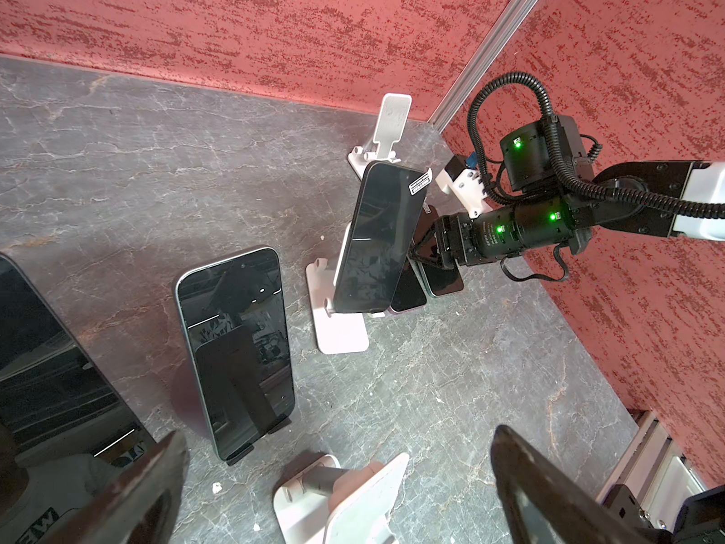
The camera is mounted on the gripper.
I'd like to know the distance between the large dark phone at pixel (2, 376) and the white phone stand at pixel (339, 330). 27.2 centimetres
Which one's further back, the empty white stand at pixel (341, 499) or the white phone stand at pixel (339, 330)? The white phone stand
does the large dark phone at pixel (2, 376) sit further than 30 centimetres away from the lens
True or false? False
